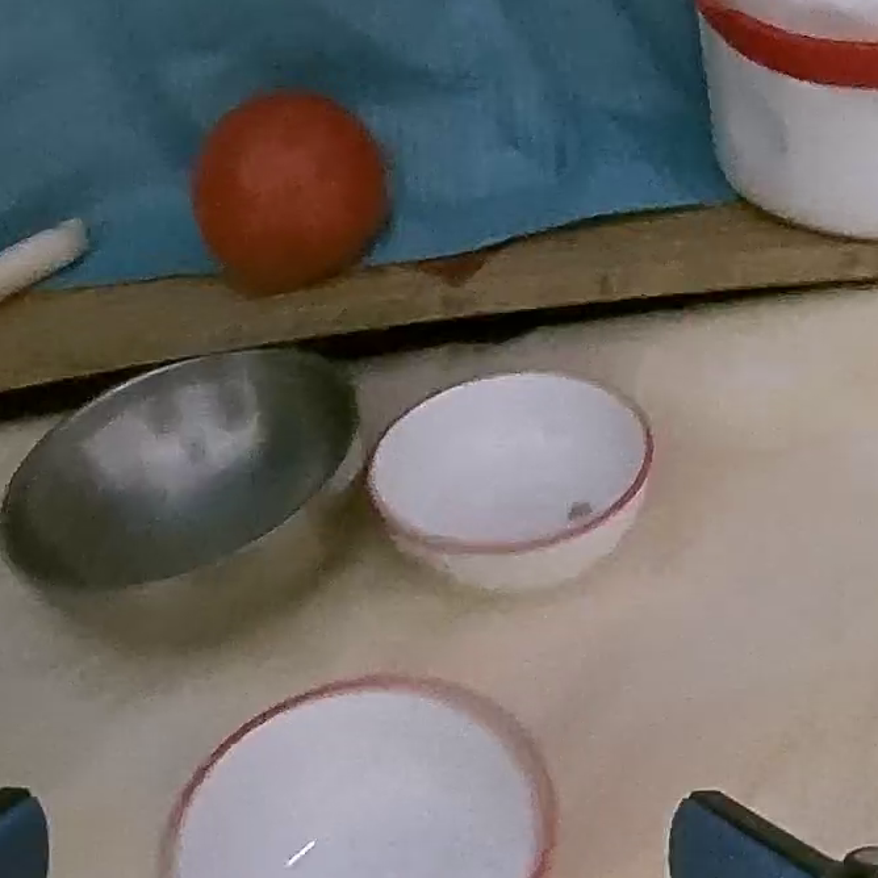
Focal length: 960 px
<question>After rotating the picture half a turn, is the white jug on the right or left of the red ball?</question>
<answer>left</answer>
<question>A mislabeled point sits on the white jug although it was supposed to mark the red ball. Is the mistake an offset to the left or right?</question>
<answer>right</answer>
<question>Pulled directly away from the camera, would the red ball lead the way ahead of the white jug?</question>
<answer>yes</answer>
